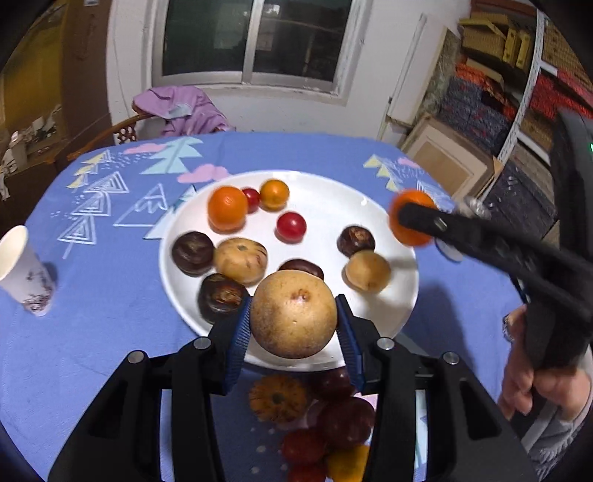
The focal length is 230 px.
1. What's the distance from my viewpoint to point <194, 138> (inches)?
Around 16 in.
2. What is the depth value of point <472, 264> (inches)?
Its depth is about 12 in.
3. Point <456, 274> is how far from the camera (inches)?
Somewhere near 11 in.
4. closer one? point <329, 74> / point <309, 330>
Point <309, 330> is nearer the lens.
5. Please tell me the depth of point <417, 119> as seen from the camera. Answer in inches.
Depth: 47 in.
